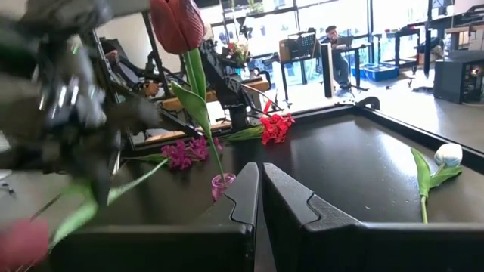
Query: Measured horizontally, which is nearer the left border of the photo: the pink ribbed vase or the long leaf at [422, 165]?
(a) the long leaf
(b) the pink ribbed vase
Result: (b)
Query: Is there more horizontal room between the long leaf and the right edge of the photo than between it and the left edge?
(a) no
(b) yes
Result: (a)
